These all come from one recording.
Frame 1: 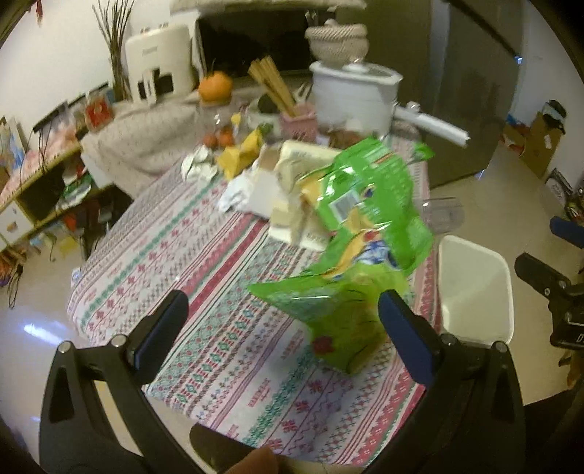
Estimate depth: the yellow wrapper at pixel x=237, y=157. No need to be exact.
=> 417 millimeters
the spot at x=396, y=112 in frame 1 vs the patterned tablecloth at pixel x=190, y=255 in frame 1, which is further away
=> the spot at x=396, y=112 in frame 1
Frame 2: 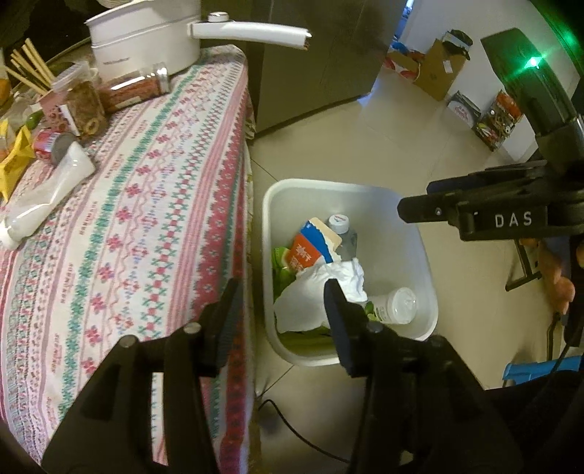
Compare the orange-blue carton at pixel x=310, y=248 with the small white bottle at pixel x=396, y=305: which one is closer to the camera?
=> the small white bottle
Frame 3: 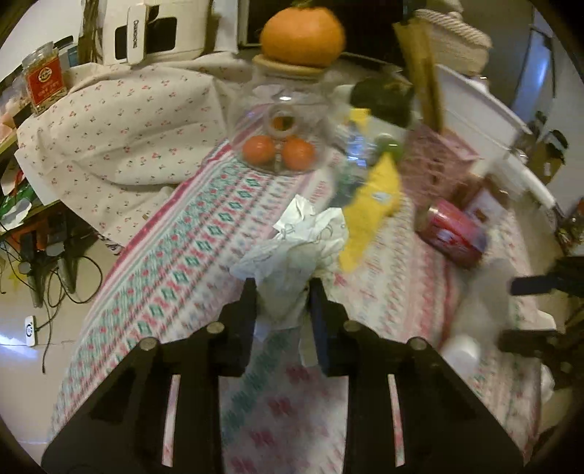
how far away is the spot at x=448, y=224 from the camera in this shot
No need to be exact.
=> 187 millimeters
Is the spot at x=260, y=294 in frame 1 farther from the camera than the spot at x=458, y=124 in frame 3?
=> no
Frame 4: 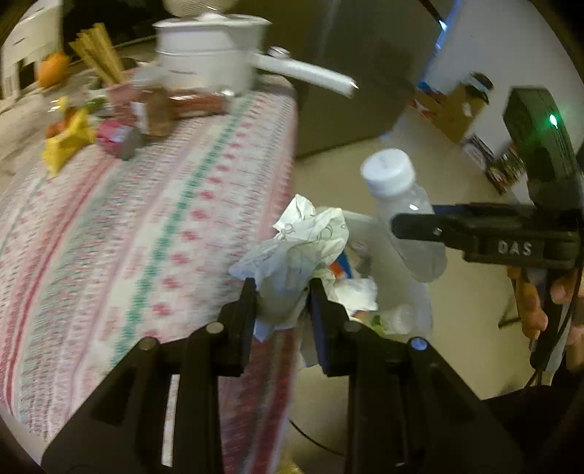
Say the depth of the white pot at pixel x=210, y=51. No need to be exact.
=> 284 millimeters
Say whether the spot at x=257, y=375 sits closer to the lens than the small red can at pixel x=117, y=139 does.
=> yes
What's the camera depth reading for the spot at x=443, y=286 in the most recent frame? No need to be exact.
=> 676 millimeters
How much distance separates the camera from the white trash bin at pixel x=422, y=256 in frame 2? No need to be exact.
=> 265 millimeters
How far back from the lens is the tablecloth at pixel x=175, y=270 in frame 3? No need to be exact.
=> 171 millimeters
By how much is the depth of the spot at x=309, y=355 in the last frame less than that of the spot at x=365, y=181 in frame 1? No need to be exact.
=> 97 millimeters
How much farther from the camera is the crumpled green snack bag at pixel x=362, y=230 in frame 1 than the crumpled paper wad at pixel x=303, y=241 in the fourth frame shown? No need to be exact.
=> 86 millimeters
